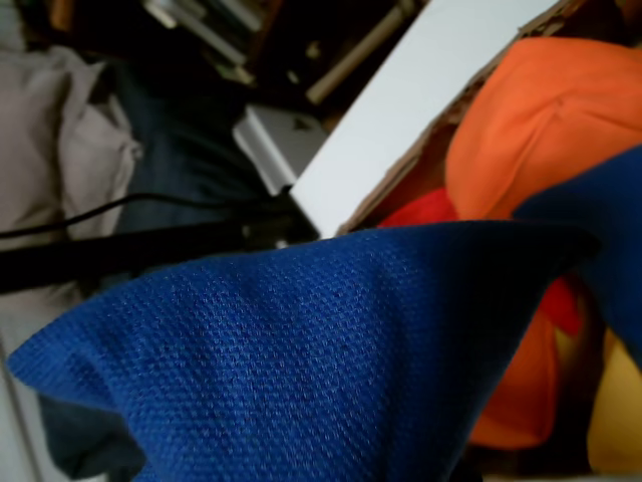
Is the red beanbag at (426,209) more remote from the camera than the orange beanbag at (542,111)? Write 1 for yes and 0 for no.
1
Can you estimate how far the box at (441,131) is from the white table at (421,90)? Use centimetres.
8.0 cm
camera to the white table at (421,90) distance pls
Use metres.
0.212 m
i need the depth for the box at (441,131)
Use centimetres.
14.6 cm
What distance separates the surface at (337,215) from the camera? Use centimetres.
26.4 cm
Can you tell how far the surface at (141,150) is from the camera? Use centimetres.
59.3 cm
